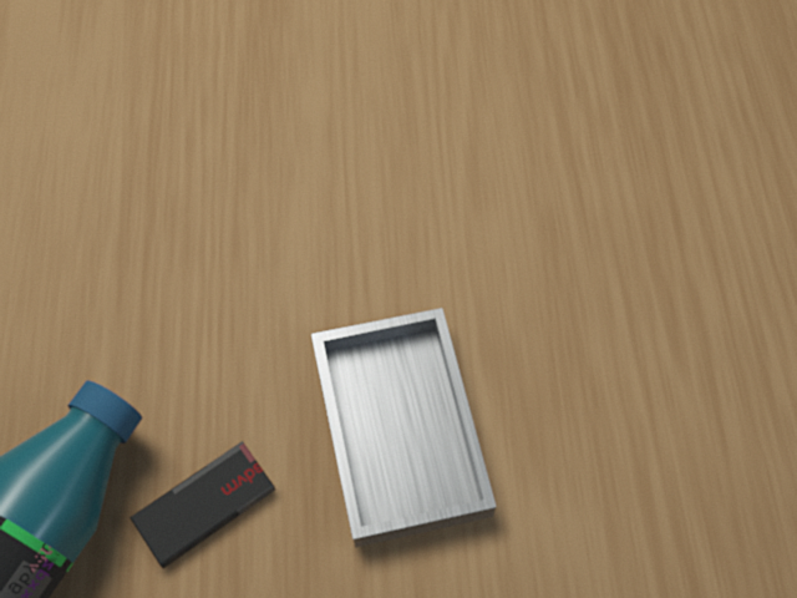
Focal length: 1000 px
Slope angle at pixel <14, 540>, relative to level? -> 26 degrees
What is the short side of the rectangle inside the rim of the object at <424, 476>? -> 55 millimetres
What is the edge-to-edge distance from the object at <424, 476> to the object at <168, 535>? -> 30 millimetres
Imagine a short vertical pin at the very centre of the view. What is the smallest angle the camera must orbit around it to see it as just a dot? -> 27 degrees
